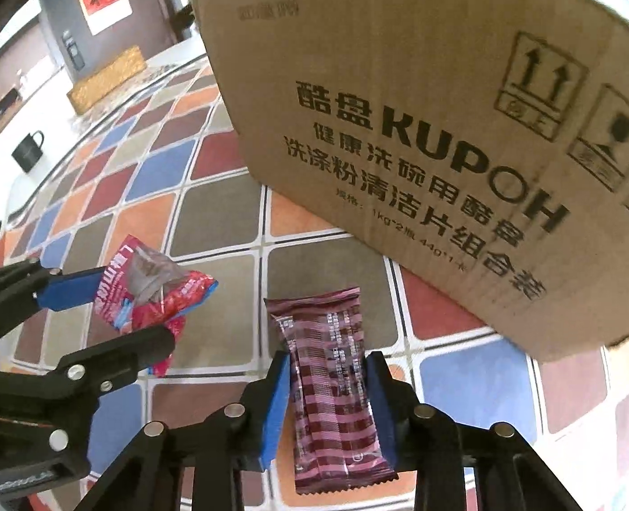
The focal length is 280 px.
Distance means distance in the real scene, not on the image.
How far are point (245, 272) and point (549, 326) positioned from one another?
0.529 ft

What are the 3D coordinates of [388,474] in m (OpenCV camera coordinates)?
(0.031, 0.092, 0.087)

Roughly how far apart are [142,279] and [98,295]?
33mm

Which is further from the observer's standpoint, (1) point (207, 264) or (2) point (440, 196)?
(1) point (207, 264)

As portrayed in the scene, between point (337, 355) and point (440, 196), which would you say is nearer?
point (440, 196)

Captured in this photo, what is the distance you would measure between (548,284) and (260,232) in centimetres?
15.6

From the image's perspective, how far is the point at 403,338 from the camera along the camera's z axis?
129 millimetres

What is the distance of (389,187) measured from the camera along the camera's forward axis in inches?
4.15

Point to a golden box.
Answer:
(105, 83)

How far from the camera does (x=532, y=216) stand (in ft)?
0.21

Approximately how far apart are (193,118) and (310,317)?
0.28 m

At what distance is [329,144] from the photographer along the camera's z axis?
10.9cm

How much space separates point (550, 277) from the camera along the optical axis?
70 millimetres

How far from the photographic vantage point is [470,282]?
110 mm

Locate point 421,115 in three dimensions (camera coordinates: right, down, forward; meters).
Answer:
(0.030, -0.041, 0.069)

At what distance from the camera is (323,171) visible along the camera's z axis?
129 millimetres

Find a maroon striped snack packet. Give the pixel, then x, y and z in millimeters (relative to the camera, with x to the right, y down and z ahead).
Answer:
[333, 388], at (8, 55, 105)

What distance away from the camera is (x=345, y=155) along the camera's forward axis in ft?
0.36

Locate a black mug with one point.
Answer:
(28,150)

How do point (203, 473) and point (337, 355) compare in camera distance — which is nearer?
point (203, 473)
